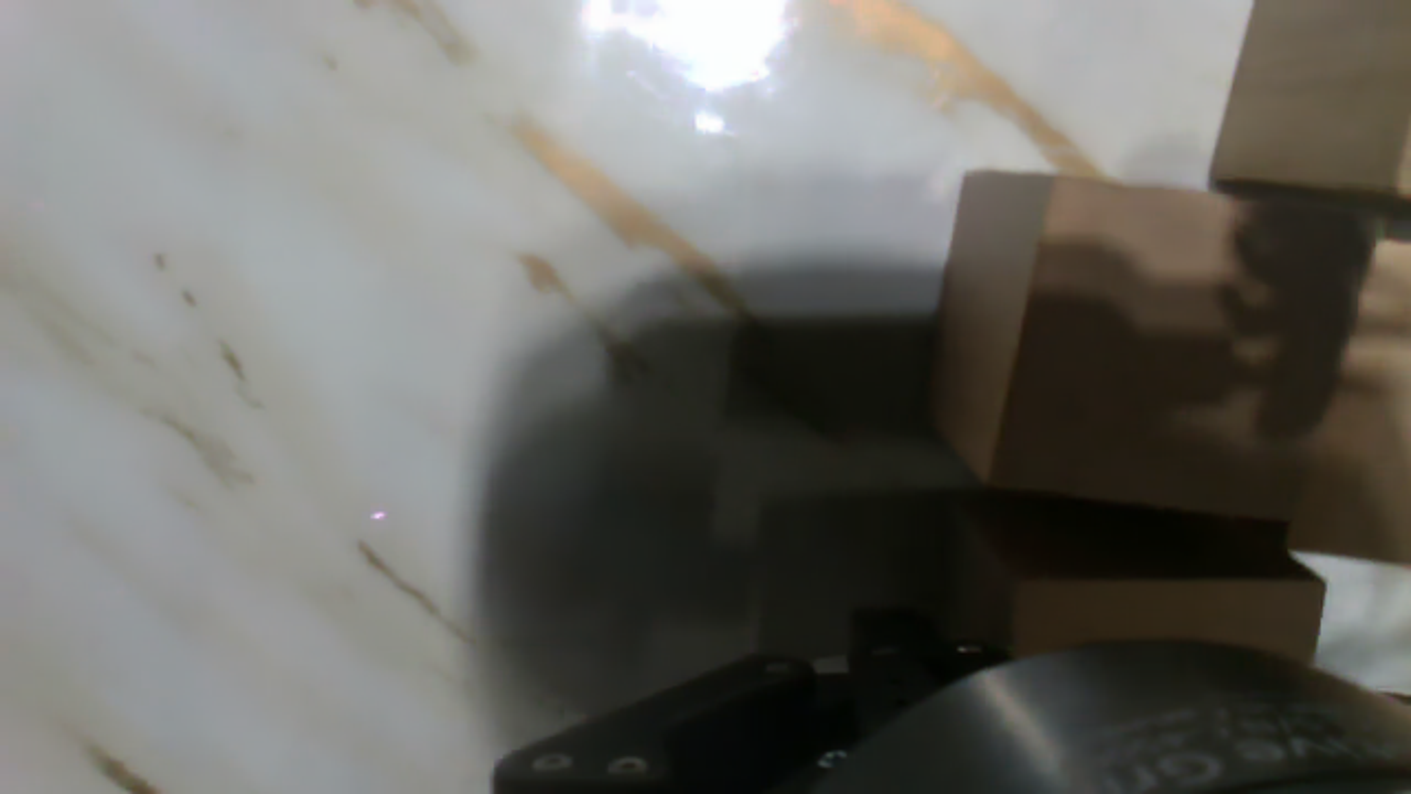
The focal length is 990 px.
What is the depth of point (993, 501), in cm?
23.0
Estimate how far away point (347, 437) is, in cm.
24.2
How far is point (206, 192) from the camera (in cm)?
22.7
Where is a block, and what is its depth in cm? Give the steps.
Pixel: (1149, 305)
Edge pixels: (940, 319), (1336, 368)
Size in pixels = √((1336 − 940)² + (368 − 319)²) = 399 px
Real size ≈ 7.7 cm
Distance from the camera = focal length × real size ÷ size in pixels = 990 × 7.7 ÷ 399 = 19.1 cm
